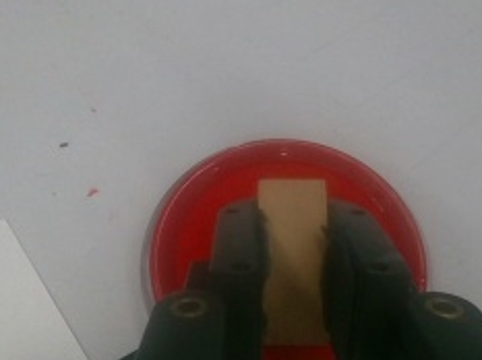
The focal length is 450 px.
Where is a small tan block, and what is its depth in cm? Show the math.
Pixel: (292, 249)
Endpoints: (292, 178), (294, 348)
Apparent size = √((294 − 292)² + (348 − 178)²) = 170 px
Physical size ≈ 3.8 cm
Distance from the camera = focal length × physical size / apparent size = 450 × 3.8 / 170 = 10.1 cm
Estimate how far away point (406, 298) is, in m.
0.077
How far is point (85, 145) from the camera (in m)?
0.153
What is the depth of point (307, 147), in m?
0.137
